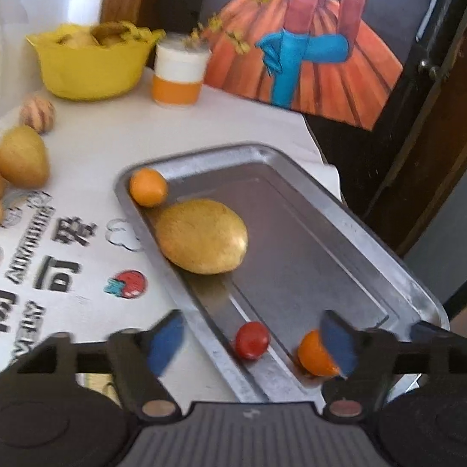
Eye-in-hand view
the tomato near 253,337 real width (centimetres): 2.2
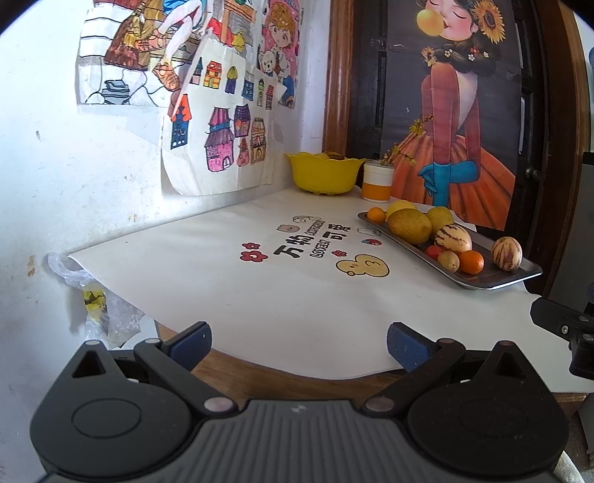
the yellow bowl real width (centimetres): 9.9
